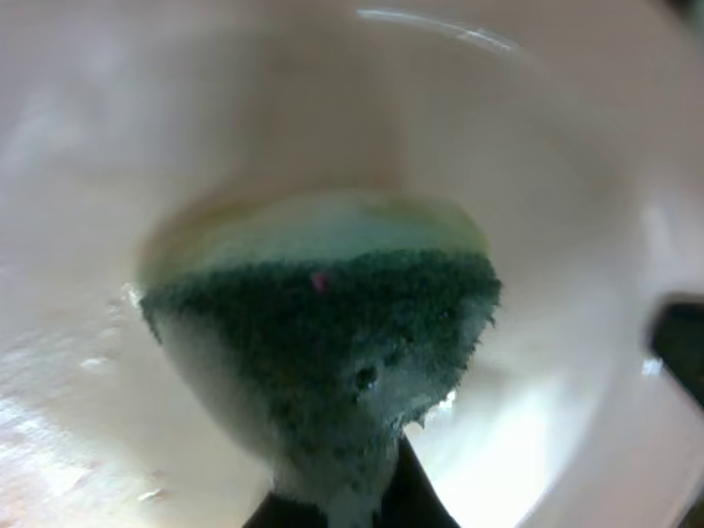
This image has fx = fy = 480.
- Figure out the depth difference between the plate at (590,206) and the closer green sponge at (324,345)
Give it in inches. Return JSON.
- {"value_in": 1.4}
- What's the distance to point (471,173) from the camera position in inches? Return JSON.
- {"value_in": 3.7}
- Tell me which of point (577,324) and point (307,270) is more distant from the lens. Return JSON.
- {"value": "point (577,324)"}
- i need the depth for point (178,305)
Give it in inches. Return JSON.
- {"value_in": 3.1}
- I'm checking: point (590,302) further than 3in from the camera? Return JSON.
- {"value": true}
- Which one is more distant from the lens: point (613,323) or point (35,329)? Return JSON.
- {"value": "point (613,323)"}
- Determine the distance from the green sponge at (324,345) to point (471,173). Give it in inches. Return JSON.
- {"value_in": 1.8}
